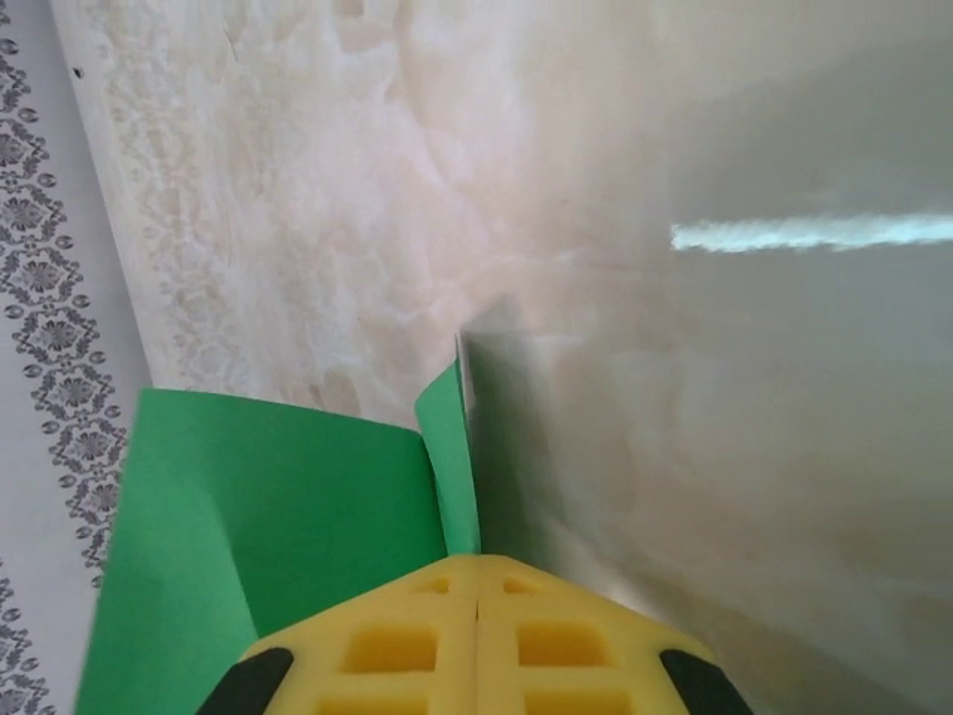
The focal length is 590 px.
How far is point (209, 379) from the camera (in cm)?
33.7
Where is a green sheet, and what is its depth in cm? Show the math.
Position in the image: (265, 513)
Edges: (110, 556), (476, 529)
Span in pixels = sqrt((476 - 110)^2 + (556 - 529)^2) = 367 px
True span ≈ 6.5 cm
Depth = focal length * true span / span in pixels = 590 * 6.5 / 367 = 10.4 cm
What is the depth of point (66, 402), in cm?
58.6
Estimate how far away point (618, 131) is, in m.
0.07
